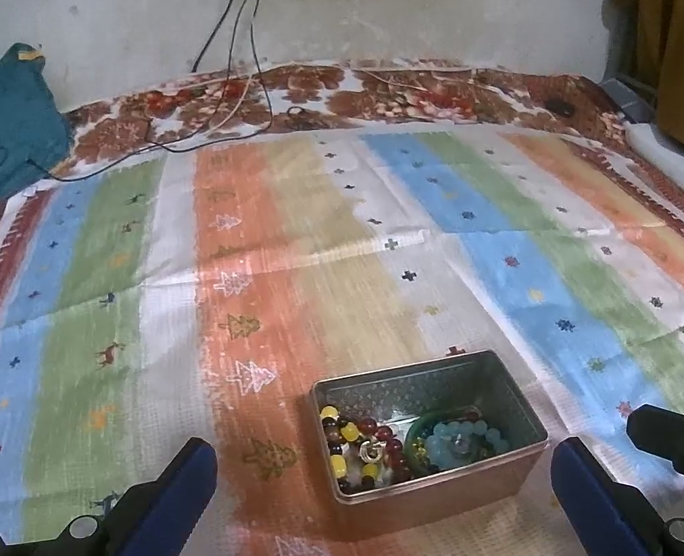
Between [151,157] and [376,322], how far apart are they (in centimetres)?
57.9

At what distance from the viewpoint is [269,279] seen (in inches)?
17.89

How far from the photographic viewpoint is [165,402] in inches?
12.48

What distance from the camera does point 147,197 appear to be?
1.967ft

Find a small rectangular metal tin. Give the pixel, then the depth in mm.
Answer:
[511, 462], 222 mm

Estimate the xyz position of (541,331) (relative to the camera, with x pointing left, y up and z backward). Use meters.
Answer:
(-0.207, -0.053, -0.395)

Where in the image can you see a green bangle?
[419, 430]

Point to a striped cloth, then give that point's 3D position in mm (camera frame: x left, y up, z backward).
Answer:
(307, 260), at (40, 21, -482)

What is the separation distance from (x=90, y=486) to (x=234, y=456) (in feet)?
0.413

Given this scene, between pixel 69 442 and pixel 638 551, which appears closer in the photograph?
pixel 638 551

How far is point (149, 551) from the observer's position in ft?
0.220

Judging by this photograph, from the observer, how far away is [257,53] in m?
0.987

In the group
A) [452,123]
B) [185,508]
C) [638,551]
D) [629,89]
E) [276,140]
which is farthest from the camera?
[629,89]

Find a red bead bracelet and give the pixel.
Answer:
[386,446]

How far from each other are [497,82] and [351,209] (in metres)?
0.828

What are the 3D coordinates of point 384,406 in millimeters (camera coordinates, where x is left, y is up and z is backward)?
(-32, -97, -303)

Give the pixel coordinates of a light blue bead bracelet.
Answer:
(463,439)

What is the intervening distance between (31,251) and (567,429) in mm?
716

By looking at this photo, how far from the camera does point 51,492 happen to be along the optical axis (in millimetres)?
240

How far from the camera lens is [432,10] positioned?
99.2 centimetres

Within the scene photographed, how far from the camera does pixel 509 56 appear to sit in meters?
1.112

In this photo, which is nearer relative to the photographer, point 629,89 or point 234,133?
point 234,133
